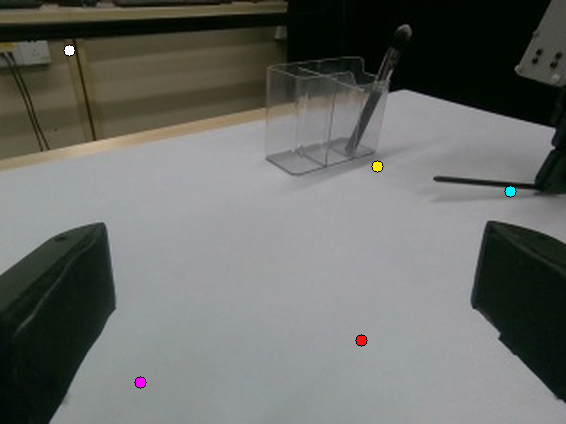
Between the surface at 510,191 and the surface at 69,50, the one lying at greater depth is the surface at 69,50.
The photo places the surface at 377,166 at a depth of 434 mm.
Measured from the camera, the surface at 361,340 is 224 mm away.
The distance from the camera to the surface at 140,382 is 190 mm.
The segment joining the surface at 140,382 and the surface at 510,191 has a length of 378 mm.
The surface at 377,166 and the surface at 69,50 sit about 1291 mm from each other.
